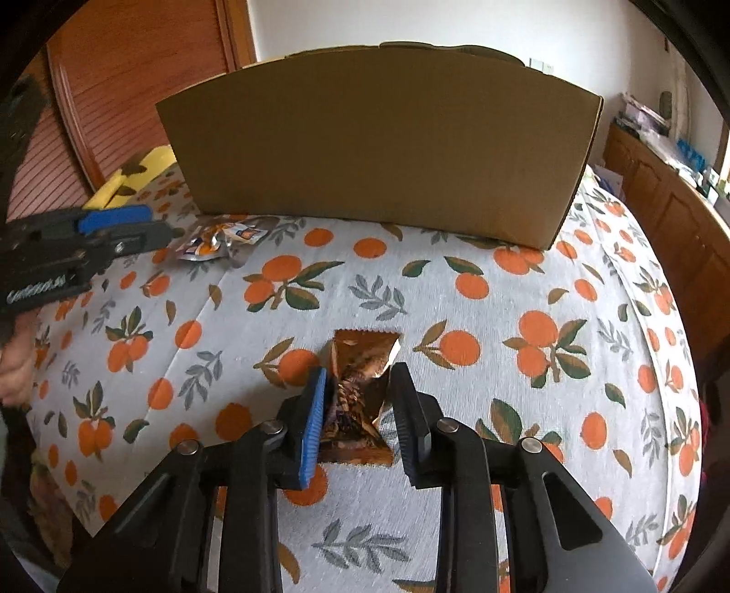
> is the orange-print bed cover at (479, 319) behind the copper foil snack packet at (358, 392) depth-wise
Yes.
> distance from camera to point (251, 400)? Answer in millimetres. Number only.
123
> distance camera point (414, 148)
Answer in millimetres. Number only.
141
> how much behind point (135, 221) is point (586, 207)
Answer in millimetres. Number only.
59
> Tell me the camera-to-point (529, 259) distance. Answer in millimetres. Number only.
167
